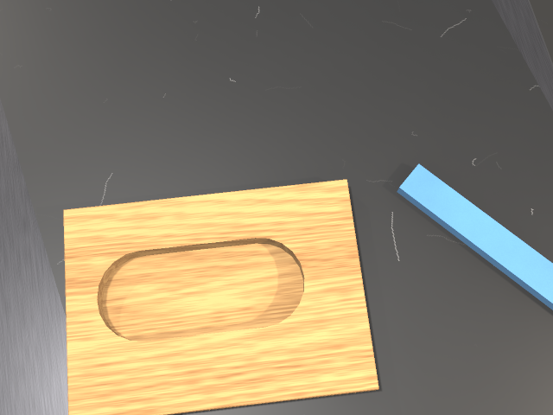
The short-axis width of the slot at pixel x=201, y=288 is 5.4 centimeters.
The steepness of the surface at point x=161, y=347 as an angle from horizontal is 0°.
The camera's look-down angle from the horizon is 73°.
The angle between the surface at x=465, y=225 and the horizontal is 0°.
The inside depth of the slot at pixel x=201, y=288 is 1.4 centimeters.
